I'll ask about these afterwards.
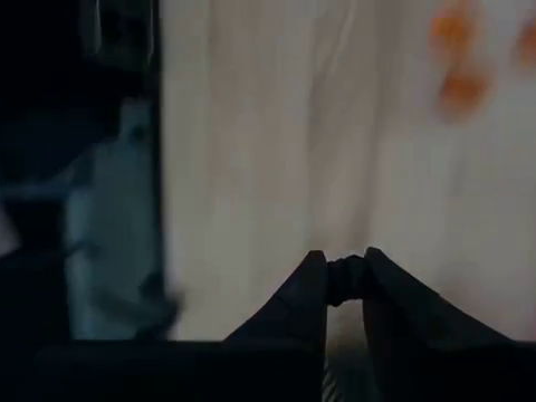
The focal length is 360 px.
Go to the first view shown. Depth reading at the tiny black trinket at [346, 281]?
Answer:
approx. 0.10 m
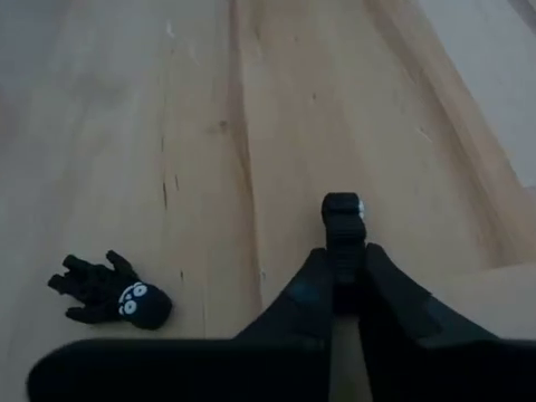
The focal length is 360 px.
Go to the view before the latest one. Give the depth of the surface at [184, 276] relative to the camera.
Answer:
approx. 0.34 m
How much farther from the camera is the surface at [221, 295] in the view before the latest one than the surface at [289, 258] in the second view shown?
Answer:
0.21 m
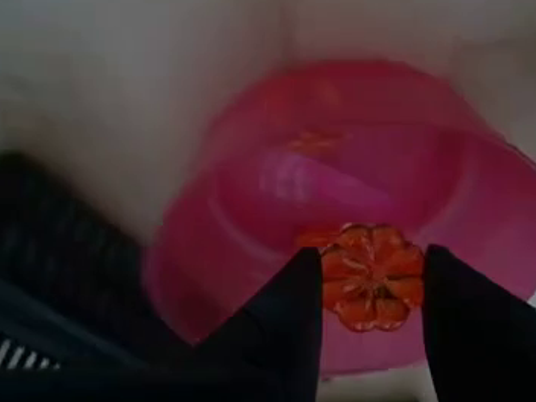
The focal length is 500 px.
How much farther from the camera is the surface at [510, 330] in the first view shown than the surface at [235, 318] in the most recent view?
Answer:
0.11 m
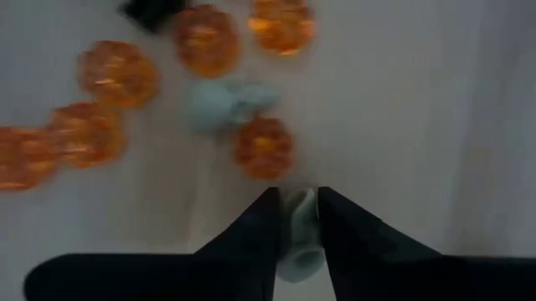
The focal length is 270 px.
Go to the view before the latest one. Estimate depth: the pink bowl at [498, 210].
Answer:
approx. 0.15 m
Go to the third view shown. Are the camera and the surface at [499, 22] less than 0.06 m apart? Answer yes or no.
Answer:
no
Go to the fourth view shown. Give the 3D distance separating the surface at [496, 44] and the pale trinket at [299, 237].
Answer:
approx. 0.11 m
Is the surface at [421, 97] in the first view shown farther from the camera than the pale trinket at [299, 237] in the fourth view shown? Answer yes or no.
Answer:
yes
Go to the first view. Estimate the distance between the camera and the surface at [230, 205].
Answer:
approx. 0.29 m
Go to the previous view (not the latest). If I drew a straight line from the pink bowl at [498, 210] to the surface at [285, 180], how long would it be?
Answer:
approx. 0.07 m
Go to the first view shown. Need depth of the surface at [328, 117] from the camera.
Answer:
approx. 0.23 m
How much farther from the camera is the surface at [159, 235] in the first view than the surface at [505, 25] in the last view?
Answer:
0.24 m
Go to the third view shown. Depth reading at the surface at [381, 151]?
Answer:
approx. 0.16 m
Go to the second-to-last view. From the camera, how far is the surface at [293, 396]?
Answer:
approx. 0.07 m
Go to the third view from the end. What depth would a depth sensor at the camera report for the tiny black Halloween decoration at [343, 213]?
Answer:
approx. 0.10 m
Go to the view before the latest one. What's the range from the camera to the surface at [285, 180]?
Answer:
approx. 0.17 m
